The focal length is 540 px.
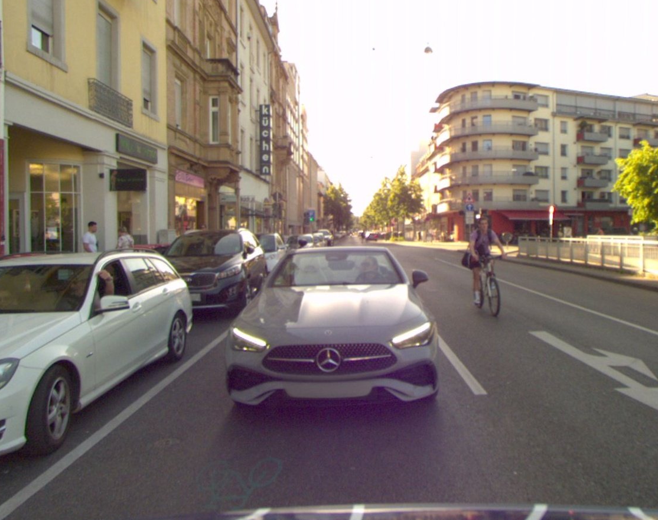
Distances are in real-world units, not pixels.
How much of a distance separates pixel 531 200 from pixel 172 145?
161ft

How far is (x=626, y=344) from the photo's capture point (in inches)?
300

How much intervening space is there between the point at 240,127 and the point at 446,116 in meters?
39.7

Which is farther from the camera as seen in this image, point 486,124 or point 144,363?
point 486,124

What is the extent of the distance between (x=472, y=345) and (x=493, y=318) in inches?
86.3

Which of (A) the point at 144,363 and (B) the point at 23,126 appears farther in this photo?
(B) the point at 23,126

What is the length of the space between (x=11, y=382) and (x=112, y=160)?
12.2m

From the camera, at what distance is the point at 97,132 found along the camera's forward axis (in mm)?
14168

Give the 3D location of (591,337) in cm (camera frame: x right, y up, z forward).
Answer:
(397, -117, 795)

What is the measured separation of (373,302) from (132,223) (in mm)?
18784

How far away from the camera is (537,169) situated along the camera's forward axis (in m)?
61.7

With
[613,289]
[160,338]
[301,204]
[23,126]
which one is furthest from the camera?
[301,204]

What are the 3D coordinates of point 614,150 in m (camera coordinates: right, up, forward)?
(36.42, 13.97, 65.83)

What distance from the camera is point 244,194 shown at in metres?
32.3

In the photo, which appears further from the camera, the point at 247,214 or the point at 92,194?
the point at 247,214

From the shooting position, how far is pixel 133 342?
557 cm

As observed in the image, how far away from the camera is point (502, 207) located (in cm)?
5866

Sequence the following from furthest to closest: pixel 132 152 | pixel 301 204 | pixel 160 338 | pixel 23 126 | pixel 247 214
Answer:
pixel 301 204 > pixel 247 214 > pixel 132 152 > pixel 23 126 > pixel 160 338

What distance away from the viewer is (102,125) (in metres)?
14.2

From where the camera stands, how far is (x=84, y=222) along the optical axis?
14665 mm

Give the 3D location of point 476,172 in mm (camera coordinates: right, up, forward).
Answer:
(17186, 10094, 60851)

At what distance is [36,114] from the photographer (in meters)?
11.5

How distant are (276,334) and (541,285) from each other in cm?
1285
